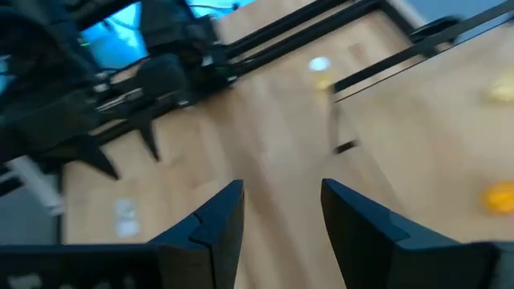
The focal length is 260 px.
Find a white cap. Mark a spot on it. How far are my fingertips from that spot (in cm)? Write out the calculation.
Where the fingertips would meet: at (287, 188), depth ≈ 10.9 cm
White cap: at (320, 63), depth ≈ 41.6 cm
Ahead = object depth - fingertip depth = 41.6 - 10.9 = 30.7 cm
Right of the fingertips ≈ 8.3 cm
Down from the fingertips ≈ -14.8 cm
Distance = √(ahead² + right² + down²) = √(30.7² + 8.3² + (-14.8)²) = 35.1 cm
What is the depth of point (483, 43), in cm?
26.9
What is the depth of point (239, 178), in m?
0.440
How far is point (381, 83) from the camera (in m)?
0.281
